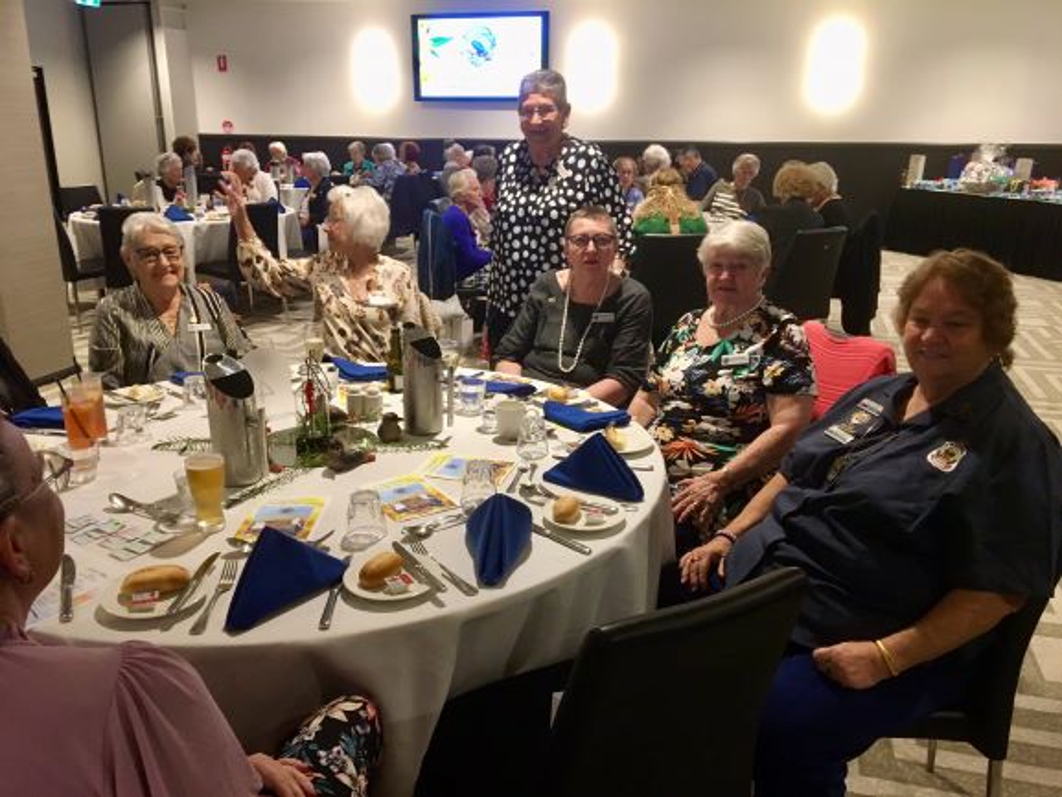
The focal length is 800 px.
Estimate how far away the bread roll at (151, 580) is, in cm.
137.2
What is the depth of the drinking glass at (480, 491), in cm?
181.5
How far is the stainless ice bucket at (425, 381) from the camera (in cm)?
211.3
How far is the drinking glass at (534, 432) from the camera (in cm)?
208.8
